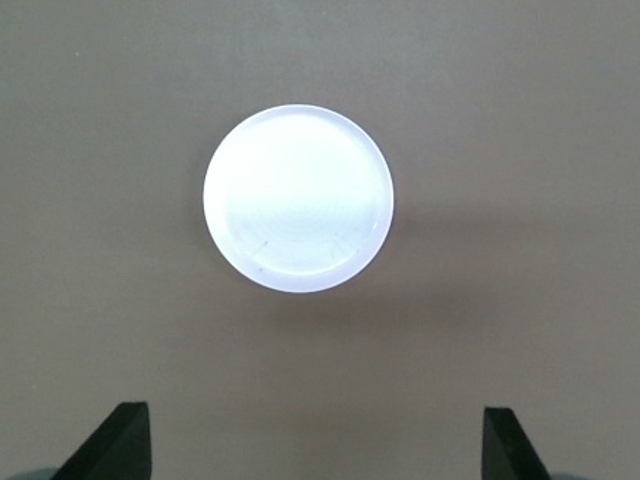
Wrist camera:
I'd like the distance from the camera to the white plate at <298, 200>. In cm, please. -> 56.6 centimeters.
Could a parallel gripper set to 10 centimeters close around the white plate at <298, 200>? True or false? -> False.
